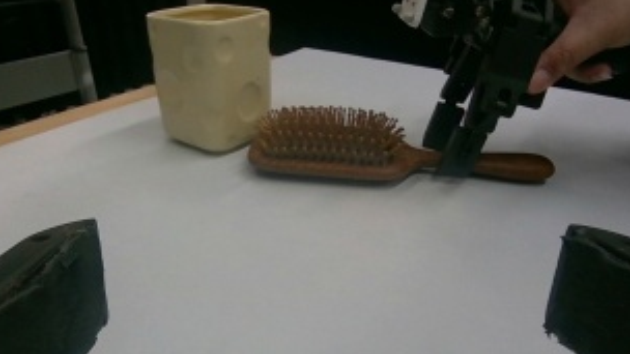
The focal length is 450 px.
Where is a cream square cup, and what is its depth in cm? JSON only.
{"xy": [208, 38], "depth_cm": 33.8}
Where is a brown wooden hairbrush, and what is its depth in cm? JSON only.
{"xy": [316, 141], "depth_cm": 34.2}
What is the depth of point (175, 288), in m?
0.252
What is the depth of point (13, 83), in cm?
161.9
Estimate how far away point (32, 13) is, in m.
1.714
